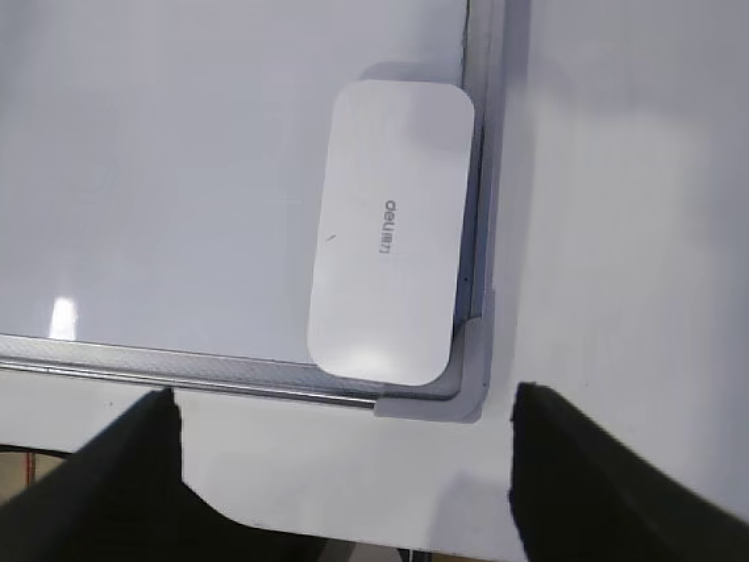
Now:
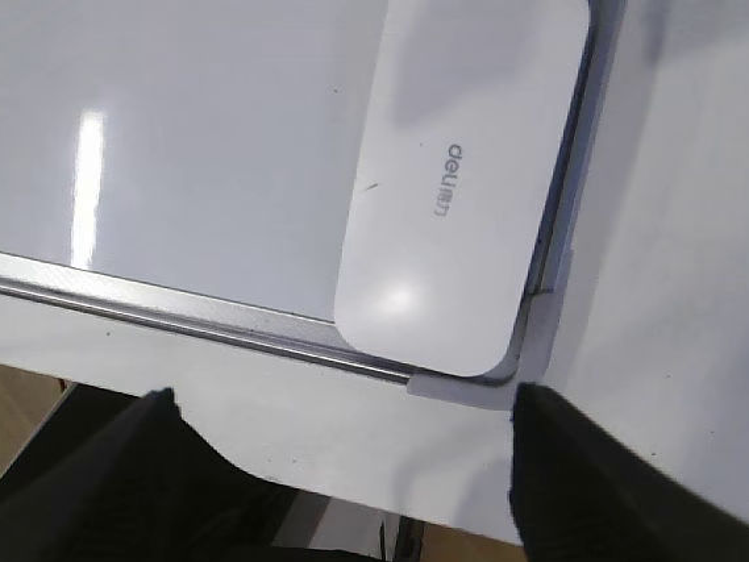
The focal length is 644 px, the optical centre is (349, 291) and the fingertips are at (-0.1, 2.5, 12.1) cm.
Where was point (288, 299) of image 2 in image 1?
[269, 349]
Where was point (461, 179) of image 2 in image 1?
[397, 224]
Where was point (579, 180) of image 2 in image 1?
[489, 235]
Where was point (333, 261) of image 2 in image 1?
[304, 312]
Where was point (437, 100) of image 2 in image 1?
[372, 169]
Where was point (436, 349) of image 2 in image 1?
[392, 365]
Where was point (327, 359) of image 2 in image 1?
[302, 395]
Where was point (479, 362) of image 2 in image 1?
[429, 368]
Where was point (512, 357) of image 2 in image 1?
[456, 374]
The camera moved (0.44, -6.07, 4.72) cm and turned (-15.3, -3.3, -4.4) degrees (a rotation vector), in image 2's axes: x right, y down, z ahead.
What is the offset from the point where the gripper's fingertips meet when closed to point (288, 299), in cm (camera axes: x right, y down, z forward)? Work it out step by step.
Match in image 1: (269, 349)
Lens distortion: small
Without the rotation = (269, 349) rotated by (15.3, 3.3, 4.4) degrees = (308, 171)
Shift in y = 171 − 299 = -128 px
Pixels from centre = 171 − 291 = -120 px
Depth = (focal length × move down − pixels from centre × move ahead) / shift = (644 × (-6.07) − (-120) × 4.72) / (-128) = (-3909.08 − (-566.4)) / (-128) = -3342.68 / (-128) = 26.1 cm
Right of the camera = (x − centre x) × depth / focal length = (288 − 349) × 26.1 / 644 = -2.5 cm
Down from the camera = (y − centre y) × depth / focal length = (299 − 291) × 26.1 / 644 = 0.3 cm
Offset = (right, down, depth) − fingertips = (-2.5, 0.3, 26.1) − (-0.1, 2.5, 12.1) = (-2.4, -2.2, 14.0) cm
Is that point where the fingertips would close? no
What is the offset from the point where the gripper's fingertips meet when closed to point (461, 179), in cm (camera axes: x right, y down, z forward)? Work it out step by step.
Match in image 1: (397, 224)
Lens distortion: small
Without the rotation = (397, 224) rotated by (15.3, 3.3, 4.4) degrees = (451, 46)
Shift in y = 46 − 179 = -133 px
Pixels from centre = 46 − 291 = -245 px
Depth = (focal length × move down − pixels from centre × move ahead) / shift = (644 × (-6.07) − (-245) × 4.72) / (-133) = (-3909.08 − (-1156.4)) / (-133) = -2752.68 / (-133) = 20.7 cm
Right of the camera = (x − centre x) × depth / focal length = (461 − 349) × 20.7 / 644 = 3.6 cm
Down from the camera = (y − centre y) × depth / focal length = (179 − 291) × 20.7 / 644 = -3.6 cm
Offset = (right, down, depth) − fingertips = (3.6, -3.6, 20.7) − (-0.1, 2.5, 12.1) = (3.7, -6.1, 8.6) cm
Is that point where the fingertips would close? no
